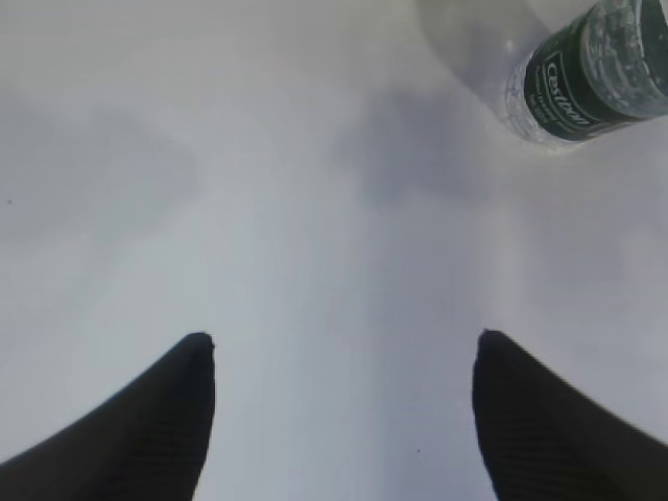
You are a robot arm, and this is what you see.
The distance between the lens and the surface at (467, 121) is 29.4cm.
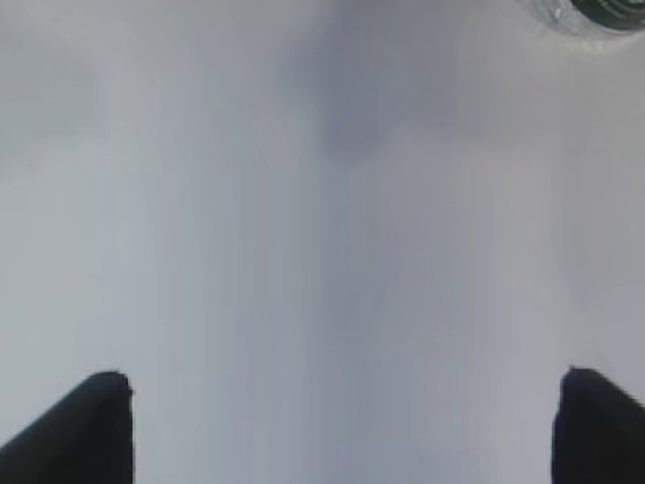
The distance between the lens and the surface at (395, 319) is 29.9cm.
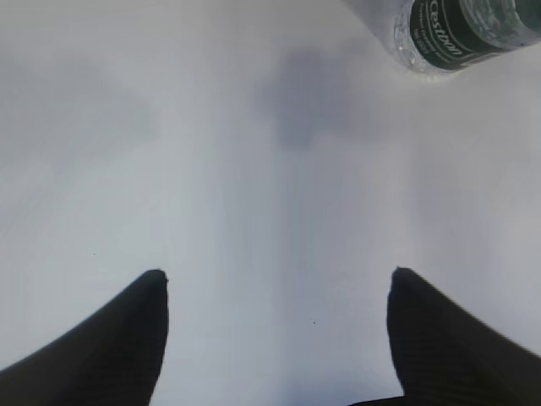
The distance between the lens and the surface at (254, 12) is 26.9cm.
